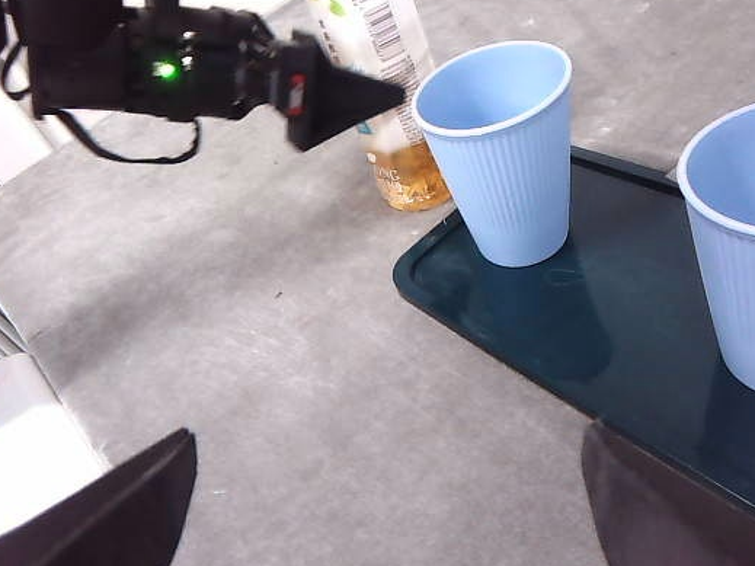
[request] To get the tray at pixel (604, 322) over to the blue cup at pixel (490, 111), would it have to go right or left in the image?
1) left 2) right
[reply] 1
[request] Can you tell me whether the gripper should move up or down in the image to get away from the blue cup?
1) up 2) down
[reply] 2
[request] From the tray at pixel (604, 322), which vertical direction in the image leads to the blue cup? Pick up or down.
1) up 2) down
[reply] 1
